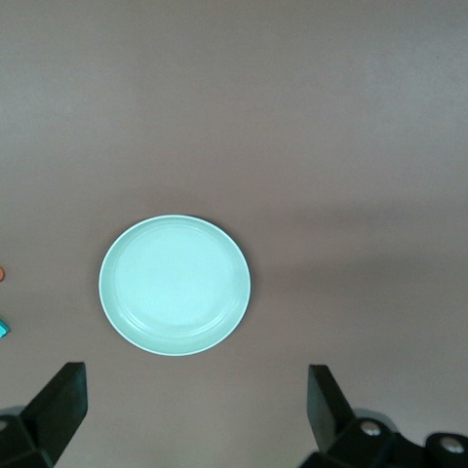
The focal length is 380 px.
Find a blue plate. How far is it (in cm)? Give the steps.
Position in the image: (176, 285)
Edges: (98, 285), (250, 285)
Apparent size = 250 − 98 = 152 px
Physical size ≈ 19.9 cm
Depth = focal length × physical size / apparent size = 380 × 19.9 / 152 = 49.7 cm
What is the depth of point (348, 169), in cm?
49.7
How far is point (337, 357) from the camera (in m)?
0.561
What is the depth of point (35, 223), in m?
0.492
